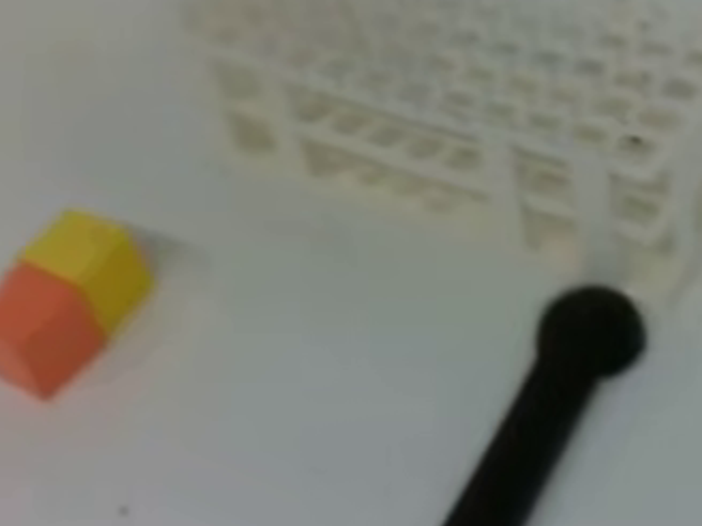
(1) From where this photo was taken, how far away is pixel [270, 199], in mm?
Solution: 594
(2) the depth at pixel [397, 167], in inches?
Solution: 22
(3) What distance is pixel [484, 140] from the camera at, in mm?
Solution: 509
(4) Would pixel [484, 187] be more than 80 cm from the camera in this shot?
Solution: no
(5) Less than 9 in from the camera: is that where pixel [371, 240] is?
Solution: no
